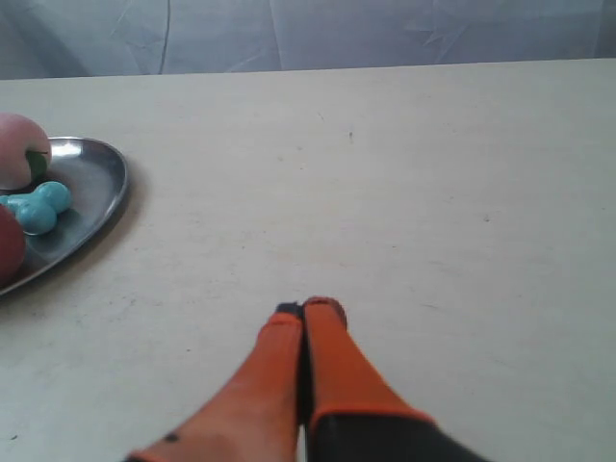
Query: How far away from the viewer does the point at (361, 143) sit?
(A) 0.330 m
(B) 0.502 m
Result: (B)
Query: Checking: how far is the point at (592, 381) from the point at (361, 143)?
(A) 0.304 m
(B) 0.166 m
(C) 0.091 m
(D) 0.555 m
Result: (A)
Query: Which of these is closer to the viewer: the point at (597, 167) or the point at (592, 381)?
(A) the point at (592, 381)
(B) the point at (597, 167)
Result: (A)
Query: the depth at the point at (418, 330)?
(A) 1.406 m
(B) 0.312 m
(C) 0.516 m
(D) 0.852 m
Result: (B)
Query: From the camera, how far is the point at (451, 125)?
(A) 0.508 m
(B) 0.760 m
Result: (A)
